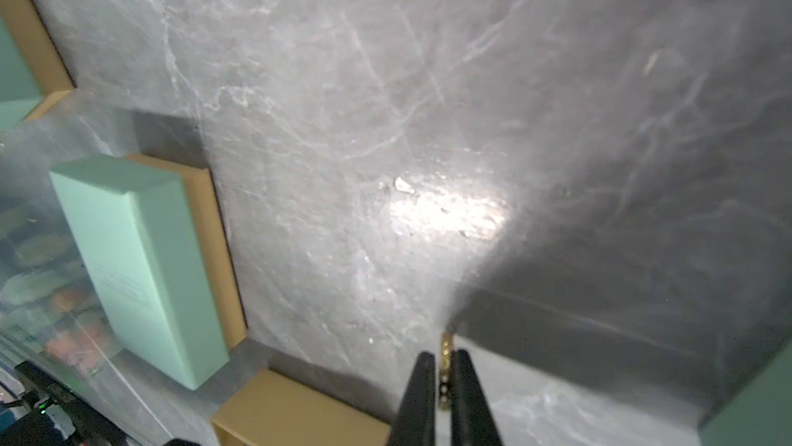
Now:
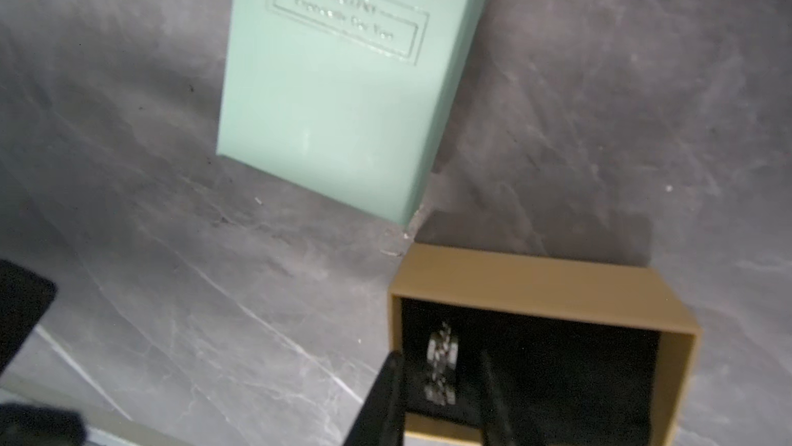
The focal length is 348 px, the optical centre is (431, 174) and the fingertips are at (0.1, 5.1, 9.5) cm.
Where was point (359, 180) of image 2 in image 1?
[167, 364]
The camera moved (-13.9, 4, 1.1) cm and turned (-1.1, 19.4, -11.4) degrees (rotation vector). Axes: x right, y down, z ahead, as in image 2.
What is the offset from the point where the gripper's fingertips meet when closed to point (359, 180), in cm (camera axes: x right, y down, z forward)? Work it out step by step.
Match in image 1: (167, 364)
Lens distortion: small
Without the rotation = (167, 364) rotated by (1.1, -19.4, 11.4) degrees = (-148, 346)
Disparity in x = -148 - 359 = -507 px
Pixels from centre = -148 - 431 = -579 px
Depth = (focal length · move right - pixels from centre · move ahead) / disparity = (348 · (-13.9) - (-579) · 1.1) / (-507) = (-4837.2 - (-636.9)) / (-507) = -4200.3 / (-507) = 8.3 cm
Right of the camera = (x - centre x) · depth / focal length = (359 - 431) · 8.3 / 348 = -1.7 cm
Down from the camera = (y - centre y) · depth / focal length = (180 - 174) · 8.3 / 348 = 0.1 cm
Offset = (right, down, depth) - fingertips = (-1.7, 0.1, 8.3) - (0.1, 5.1, 9.5) = (-1.8, -5.0, -1.2) cm
If I closed now, would that point be between the fingertips? no
